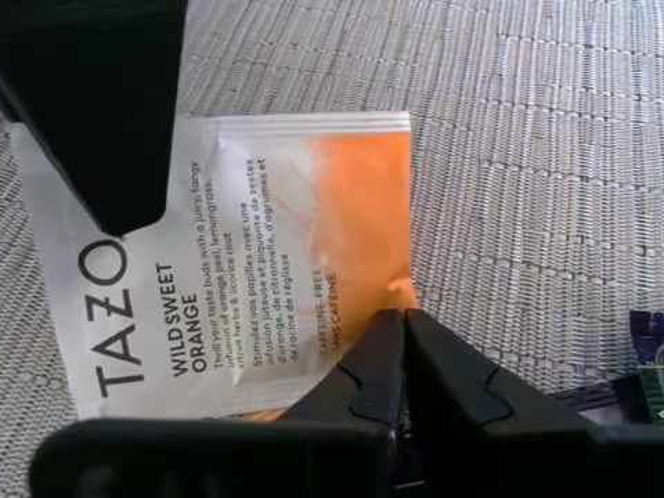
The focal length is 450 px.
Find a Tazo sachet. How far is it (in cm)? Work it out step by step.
Position in the image: (215, 306)
Edge pixels: (44, 273), (409, 259)
Span in the image = √((409 − 44)² + (273 − 259)²) = 365 px
Real span ≈ 7.8 cm
Depth = focal length × real span / span in the image = 450 × 7.8 / 365 = 9.6 cm
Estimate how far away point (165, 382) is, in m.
0.09
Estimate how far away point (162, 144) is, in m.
0.08
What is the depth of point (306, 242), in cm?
9.9
